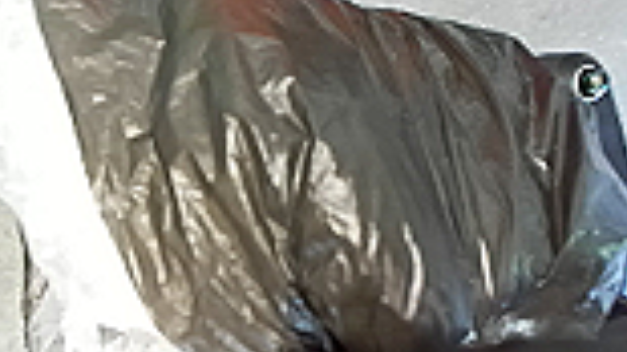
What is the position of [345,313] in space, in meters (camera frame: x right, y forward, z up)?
(0.011, 0.123, -0.046)

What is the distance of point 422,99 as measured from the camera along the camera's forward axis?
139mm

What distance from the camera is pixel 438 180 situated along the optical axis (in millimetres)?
129

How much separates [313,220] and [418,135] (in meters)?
0.049

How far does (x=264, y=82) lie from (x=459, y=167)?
76 millimetres

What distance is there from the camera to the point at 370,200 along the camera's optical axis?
122mm

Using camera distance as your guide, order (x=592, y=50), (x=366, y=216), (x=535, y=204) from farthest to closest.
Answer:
(x=592, y=50)
(x=535, y=204)
(x=366, y=216)

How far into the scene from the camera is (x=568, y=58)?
0.560 metres

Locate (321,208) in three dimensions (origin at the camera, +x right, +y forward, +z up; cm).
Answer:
(0.3, 12.2, -1.1)

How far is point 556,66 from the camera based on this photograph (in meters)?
0.540

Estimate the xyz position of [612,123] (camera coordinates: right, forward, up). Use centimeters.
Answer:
(45.0, 55.8, 7.9)

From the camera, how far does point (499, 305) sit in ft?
0.427

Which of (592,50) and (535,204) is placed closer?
(535,204)

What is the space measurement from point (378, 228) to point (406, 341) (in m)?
0.038

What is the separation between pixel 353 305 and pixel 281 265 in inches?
1.09

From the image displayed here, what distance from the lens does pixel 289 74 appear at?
0.424 ft

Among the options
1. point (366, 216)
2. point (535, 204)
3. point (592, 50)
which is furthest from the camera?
point (592, 50)

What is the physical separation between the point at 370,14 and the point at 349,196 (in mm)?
79

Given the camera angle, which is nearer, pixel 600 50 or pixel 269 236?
pixel 269 236

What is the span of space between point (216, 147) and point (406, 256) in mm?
74

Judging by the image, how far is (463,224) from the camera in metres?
0.128

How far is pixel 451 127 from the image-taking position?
0.140 m

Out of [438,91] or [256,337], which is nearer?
[256,337]
